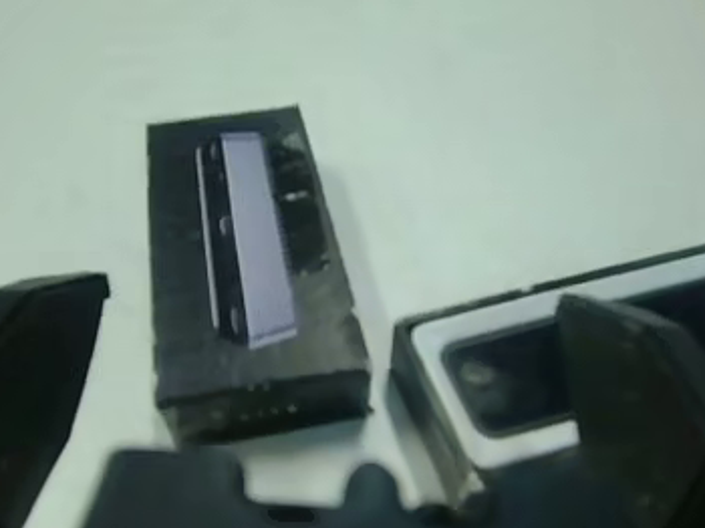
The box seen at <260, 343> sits 164 millimeters from the camera.
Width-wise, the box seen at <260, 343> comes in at 57 millimeters.
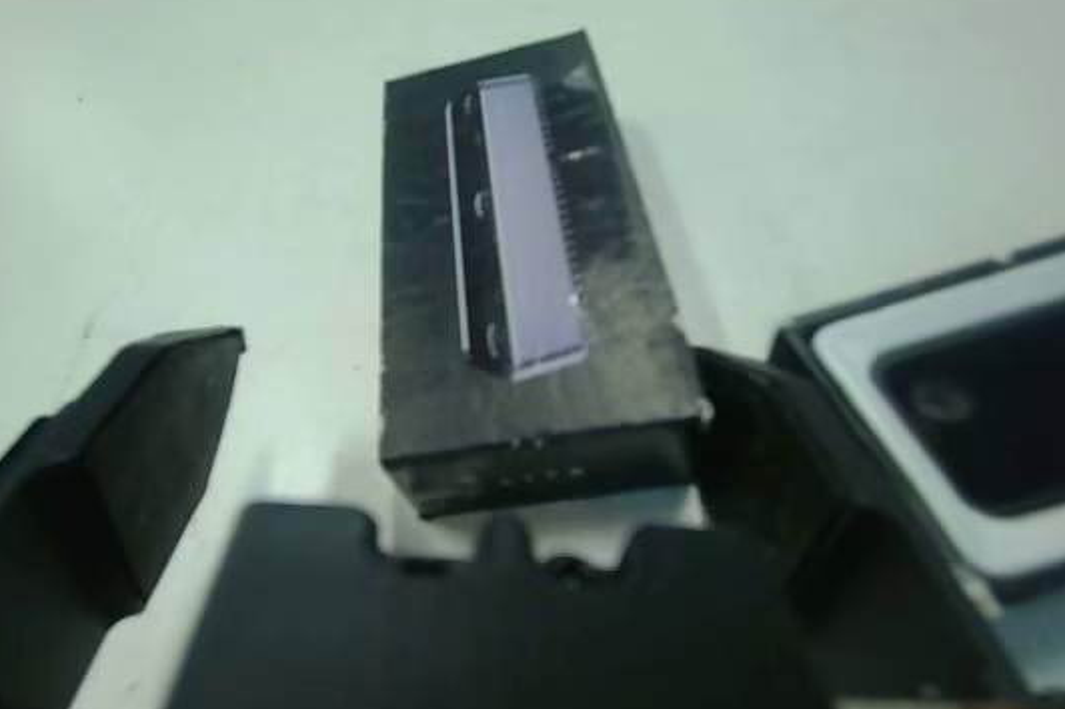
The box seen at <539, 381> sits 108 millimeters from the camera.
